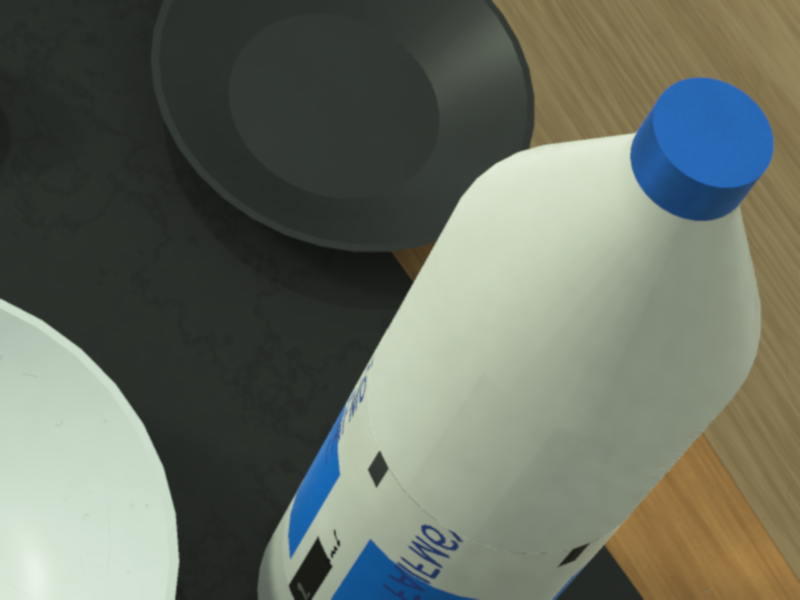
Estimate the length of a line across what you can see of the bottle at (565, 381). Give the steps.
Real size ≈ 8.5 cm
Edges: (408, 293), (686, 449)
Size in the image = √((686 - 408)² + (449 - 293)²) = 319 px
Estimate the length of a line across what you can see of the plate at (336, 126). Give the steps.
Real size ≈ 14.0 cm
Edges: (167, 126), (533, 126)
Size in the image = 533 - 167 = 366 px
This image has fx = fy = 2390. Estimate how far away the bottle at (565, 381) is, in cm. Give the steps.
Depth = focal length · real size / size in the image = 2390 · 8.5 / 319 = 63.7 cm
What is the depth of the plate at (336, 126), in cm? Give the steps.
Depth = focal length · real size / size in the image = 2390 · 14.0 / 366 = 91.4 cm
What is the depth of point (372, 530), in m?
0.698
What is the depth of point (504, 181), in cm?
61.5
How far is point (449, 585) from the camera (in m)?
0.695
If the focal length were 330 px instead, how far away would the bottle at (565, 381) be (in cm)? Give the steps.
Depth = focal length · real size / size in the image = 330 · 8.5 / 319 = 8.8 cm
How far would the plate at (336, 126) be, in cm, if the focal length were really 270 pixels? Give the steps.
Depth = focal length · real size / size in the image = 270 · 14.0 / 366 = 10.3 cm
